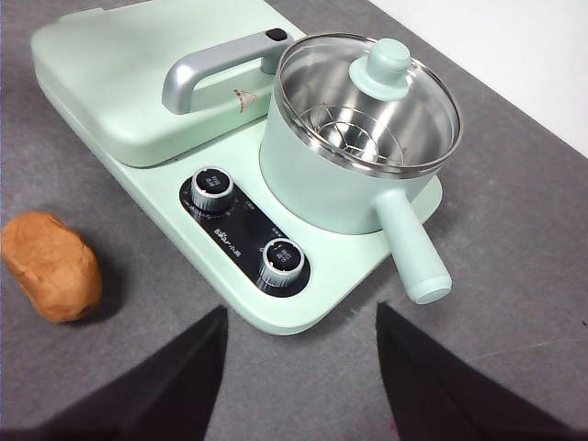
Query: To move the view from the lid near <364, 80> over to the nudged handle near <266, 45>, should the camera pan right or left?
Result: Left.
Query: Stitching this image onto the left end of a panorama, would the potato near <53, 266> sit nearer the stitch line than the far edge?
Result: No.
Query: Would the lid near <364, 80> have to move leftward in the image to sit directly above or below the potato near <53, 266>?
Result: Yes.
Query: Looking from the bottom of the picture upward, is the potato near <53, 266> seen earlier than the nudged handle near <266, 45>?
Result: Yes.
